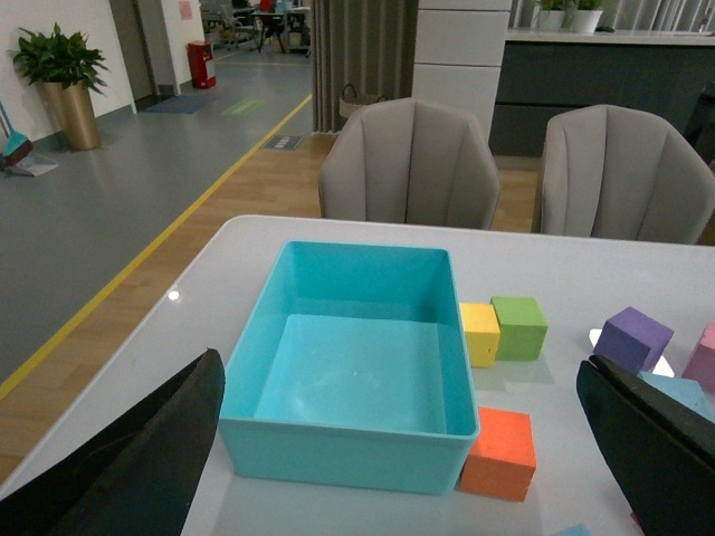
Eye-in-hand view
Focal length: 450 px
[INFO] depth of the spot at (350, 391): 21.6 in
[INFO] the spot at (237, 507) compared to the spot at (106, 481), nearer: The spot at (106, 481)
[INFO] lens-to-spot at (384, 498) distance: 17.0 in
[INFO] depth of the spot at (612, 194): 39.3 in
